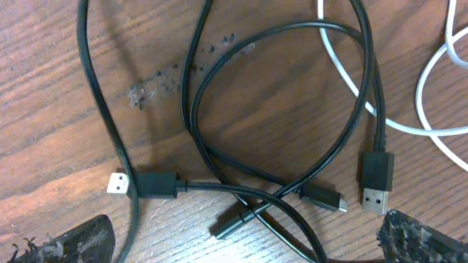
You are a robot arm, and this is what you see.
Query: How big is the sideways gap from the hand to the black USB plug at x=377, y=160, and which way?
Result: I need to move sideways to line up with the black USB plug at x=377, y=160, and the move is 0.074 m to the right.
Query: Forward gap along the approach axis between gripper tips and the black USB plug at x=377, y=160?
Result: For the fingertips to be even with the black USB plug at x=377, y=160, the arm must advance 0.056 m.
